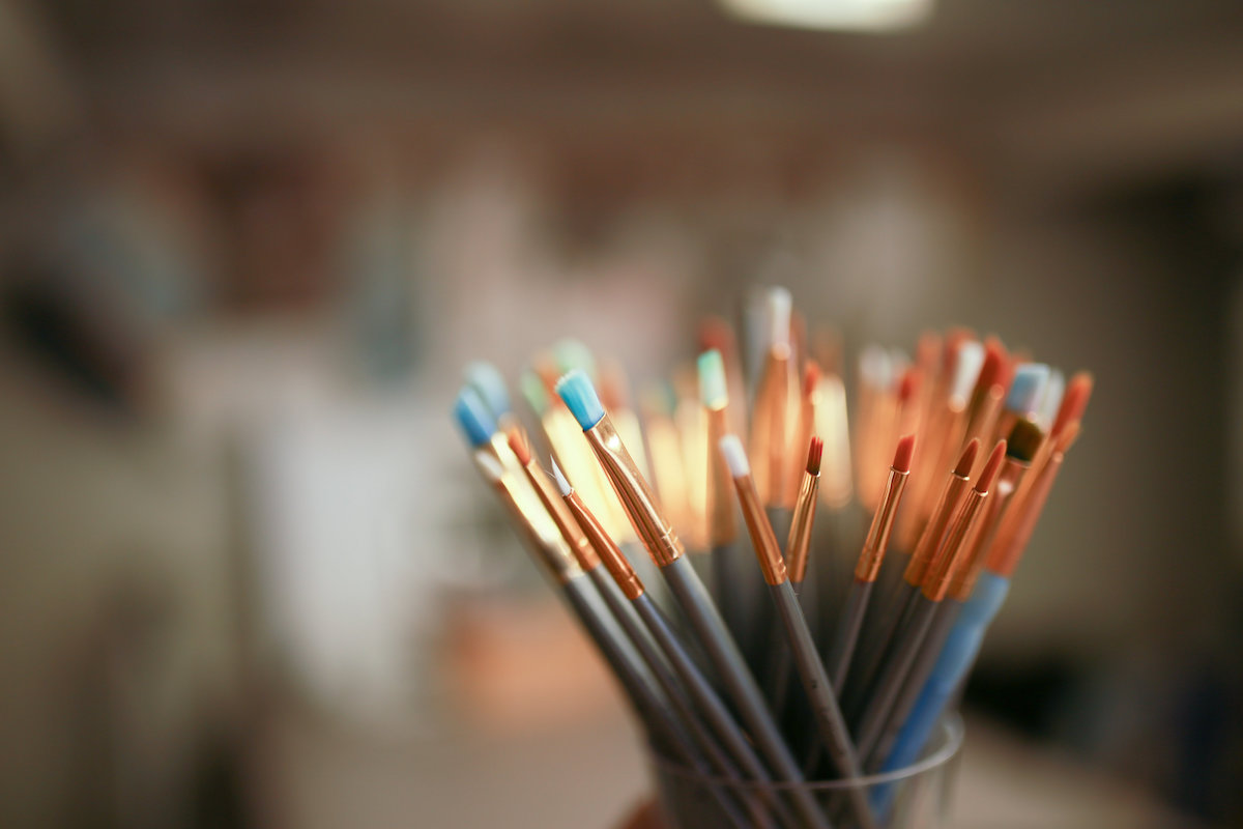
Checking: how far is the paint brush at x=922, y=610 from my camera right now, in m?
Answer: 0.241
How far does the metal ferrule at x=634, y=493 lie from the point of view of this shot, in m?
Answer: 0.236
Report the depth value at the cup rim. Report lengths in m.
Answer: 0.245
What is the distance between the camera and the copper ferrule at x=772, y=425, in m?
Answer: 0.272
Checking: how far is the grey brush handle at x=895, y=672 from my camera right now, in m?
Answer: 0.248
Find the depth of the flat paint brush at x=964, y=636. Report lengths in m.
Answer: 0.256
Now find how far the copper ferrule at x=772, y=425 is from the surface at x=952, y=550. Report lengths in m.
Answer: 0.059
